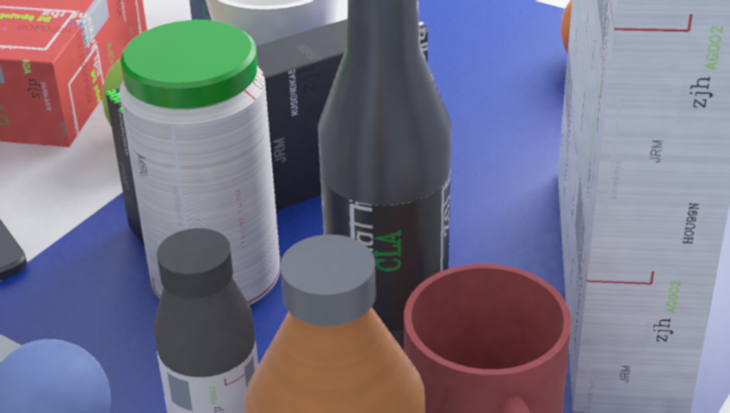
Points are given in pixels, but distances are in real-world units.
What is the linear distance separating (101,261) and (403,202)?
0.758 feet

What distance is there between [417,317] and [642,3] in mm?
164

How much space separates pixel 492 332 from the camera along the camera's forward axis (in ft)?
1.849

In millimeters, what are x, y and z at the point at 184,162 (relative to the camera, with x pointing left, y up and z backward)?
(87, 21, -598)

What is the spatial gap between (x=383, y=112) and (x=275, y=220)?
153 mm

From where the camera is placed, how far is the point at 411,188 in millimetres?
544

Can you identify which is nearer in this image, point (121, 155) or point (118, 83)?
point (121, 155)

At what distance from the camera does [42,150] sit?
798 millimetres

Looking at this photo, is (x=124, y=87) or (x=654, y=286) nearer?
(x=654, y=286)

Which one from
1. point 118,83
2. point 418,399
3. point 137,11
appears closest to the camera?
point 418,399

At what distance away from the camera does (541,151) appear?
0.782 metres

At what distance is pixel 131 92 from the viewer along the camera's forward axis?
1.944ft

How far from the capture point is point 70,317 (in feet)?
2.184

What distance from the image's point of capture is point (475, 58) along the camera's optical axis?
2.880 ft

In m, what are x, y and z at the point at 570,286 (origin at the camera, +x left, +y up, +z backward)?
(-0.106, -0.042, -0.640)

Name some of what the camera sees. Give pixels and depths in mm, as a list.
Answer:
- jar [201, 144]: 592 mm

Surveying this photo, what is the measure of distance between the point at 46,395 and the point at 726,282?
1.192 ft

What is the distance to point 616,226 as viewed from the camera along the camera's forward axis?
531 mm
